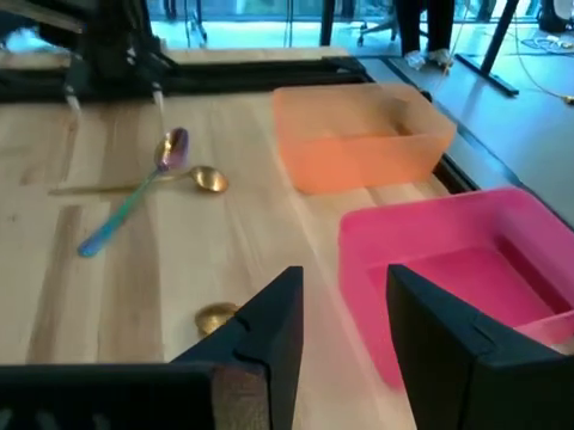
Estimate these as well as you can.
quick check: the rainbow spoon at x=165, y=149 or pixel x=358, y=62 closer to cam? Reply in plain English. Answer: the rainbow spoon at x=165, y=149
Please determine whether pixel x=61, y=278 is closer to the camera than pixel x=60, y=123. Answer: Yes
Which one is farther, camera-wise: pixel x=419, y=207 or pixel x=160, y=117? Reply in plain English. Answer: Pixel x=160, y=117 is more distant.
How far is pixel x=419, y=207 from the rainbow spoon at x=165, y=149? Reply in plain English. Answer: Approximately 27.6 cm.
